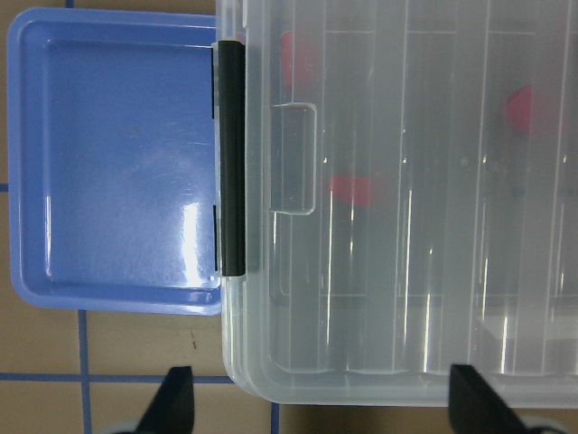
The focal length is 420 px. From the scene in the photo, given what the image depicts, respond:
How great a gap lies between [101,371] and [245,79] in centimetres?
41.4

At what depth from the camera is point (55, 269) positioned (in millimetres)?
506

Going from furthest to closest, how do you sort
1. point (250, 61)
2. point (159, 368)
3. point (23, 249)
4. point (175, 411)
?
point (159, 368) > point (23, 249) > point (250, 61) > point (175, 411)

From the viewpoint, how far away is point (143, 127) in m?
0.487

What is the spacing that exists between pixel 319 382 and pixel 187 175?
0.914 ft

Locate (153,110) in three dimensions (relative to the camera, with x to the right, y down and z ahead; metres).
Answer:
(-0.162, -0.123, 0.485)

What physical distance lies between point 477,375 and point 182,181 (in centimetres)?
41.6

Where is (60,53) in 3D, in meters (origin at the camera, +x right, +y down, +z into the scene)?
(-0.267, -0.187, 0.478)

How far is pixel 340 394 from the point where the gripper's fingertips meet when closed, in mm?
195

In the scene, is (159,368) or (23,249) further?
(159,368)

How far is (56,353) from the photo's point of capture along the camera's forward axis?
1.701ft

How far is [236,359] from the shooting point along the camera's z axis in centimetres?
33.6

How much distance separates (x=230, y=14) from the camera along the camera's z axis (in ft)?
1.030

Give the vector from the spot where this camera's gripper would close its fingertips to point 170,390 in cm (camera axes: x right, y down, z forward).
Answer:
(-4.9, -0.6, -3.5)

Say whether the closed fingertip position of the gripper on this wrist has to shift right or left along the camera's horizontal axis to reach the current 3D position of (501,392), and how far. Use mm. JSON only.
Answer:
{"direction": "right", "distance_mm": 157}

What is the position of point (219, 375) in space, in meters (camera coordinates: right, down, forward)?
(-0.091, 0.199, 0.521)

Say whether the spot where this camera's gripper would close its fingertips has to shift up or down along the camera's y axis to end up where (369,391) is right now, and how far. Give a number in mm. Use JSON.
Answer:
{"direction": "down", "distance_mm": 82}

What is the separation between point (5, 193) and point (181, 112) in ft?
0.762

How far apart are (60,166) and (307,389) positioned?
38.1 cm

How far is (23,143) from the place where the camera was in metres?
0.470

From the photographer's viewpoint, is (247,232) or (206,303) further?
(206,303)

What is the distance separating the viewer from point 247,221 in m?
0.327

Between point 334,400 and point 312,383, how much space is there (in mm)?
22

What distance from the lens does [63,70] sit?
48.0cm

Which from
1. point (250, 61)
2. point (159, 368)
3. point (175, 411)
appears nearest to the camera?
point (175, 411)

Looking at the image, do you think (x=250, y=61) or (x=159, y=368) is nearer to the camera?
(x=250, y=61)

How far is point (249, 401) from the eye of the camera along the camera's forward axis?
52.5 cm
